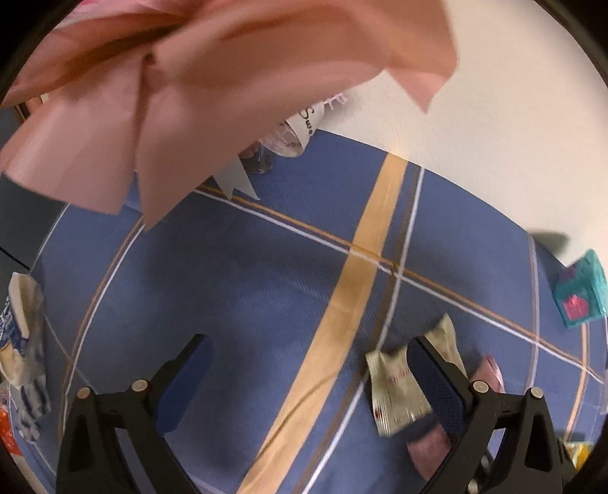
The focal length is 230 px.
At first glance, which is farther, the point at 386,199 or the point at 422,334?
the point at 386,199

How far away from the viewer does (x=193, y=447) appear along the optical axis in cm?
11.5

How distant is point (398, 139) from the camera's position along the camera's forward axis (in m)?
0.233

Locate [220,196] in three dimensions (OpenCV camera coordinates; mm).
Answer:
(-83, -67, 207)

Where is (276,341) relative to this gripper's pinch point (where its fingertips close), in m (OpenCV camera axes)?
(-0.022, 0.017, 0.025)

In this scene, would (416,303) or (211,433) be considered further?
(416,303)

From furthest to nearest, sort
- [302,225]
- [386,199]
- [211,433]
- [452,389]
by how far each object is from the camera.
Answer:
[386,199], [302,225], [211,433], [452,389]

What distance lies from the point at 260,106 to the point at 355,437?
197 millimetres

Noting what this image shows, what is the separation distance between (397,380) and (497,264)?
0.180 m

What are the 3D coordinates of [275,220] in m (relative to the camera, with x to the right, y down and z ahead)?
(-0.028, -0.040, 0.198)

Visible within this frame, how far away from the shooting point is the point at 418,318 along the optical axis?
16.7 cm

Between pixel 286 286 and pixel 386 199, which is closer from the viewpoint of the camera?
pixel 286 286

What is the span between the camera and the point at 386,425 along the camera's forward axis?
13.2 centimetres

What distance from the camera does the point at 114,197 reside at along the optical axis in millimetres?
101

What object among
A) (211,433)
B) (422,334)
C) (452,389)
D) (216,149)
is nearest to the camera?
(452,389)

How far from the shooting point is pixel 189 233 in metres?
0.187

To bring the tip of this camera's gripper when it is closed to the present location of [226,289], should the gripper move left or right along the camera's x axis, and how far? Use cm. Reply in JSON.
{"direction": "left", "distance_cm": 6.1}

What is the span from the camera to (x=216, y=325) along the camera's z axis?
0.157 metres

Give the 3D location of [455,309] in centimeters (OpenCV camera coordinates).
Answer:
(12.9, 3.7, 17.1)

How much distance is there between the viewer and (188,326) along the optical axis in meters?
0.154

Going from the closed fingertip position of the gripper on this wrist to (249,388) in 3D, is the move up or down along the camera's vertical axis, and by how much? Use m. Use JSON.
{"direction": "down", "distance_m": 0.048}

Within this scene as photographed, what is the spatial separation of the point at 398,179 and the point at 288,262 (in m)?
0.156

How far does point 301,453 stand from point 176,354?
0.376 feet

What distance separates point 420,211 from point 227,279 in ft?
0.636

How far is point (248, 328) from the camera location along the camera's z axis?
0.518 ft

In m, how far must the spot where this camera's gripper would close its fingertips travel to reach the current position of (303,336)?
0.031
